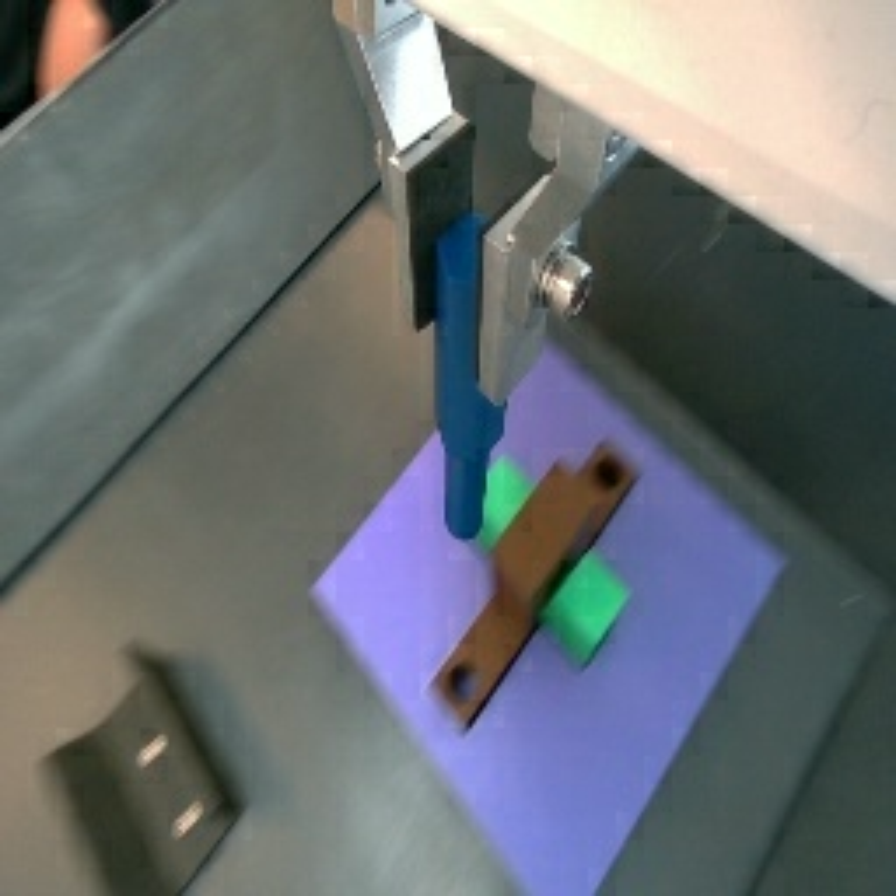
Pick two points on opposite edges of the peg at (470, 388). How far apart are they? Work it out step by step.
Actual span ≈ 9.5 cm
Edge pixels: (470, 215), (470, 537)
Apparent span = 537 − 215 = 322 px
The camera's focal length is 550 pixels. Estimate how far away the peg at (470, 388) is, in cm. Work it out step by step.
Depth = focal length × actual span / apparent span = 550 × 9.5 / 322 = 16.2 cm
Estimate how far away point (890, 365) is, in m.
0.336
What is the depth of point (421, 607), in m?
0.380
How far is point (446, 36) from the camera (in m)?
0.469
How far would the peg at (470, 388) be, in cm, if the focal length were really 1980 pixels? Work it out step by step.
Depth = focal length × actual span / apparent span = 1980 × 9.5 / 322 = 58.4 cm
